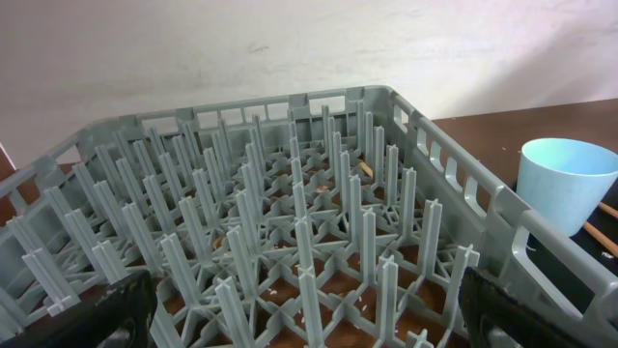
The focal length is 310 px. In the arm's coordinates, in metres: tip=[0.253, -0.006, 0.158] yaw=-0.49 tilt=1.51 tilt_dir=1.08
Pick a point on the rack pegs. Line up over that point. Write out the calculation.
Rack pegs: pixel (302, 228)
Spot straight below the gripper: below the image
Error right in the image ≈ -0.014 m
Error up in the image ≈ 0.139 m
Image right, in the arm's axes = (cos(yaw), sin(yaw)) = (cos(-0.49), sin(-0.49)) = (0.882, -0.471)
Image up, in the arm's axes = (-sin(yaw), cos(yaw)) = (0.471, 0.882)
Move = error right × image right + error up × image up = -0.014 × (0.882, -0.471) + 0.139 × (0.471, 0.882) = (0.053, 0.129) m
Target = tip + move = (0.253, -0.006) + (0.053, 0.129) = (0.306, 0.123) m
Length of the move = √(0.053² + 0.129²) = 0.139 m
Lined up before the move (within 0.02 m)? 0.139 ≥ 0.02, so no
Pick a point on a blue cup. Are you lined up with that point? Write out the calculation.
Blue cup: pixel (571, 185)
Spot straight below the gripper: below the image
Error right in the image ≈ 0.228 m
Error up in the image ≈ 0.172 m
Image right, in the arm's axes = (cos(yaw), sin(yaw)) = (cos(-0.49), sin(-0.49)) = (0.882, -0.471)
Image up, in the arm's axes = (-sin(yaw), cos(yaw)) = (0.471, 0.882)
Move = error right × image right + error up × image up = 0.228 × (0.882, -0.471) + 0.172 × (0.471, 0.882) = (0.282, 0.044) m
Target = tip + move = (0.253, -0.006) + (0.282, 0.044) = (0.535, 0.038) m
Length of the move = √(0.282² + 0.044²) = 0.285 m
Lined up (within 0.02 m)? 0.285 ≥ 0.02, so no
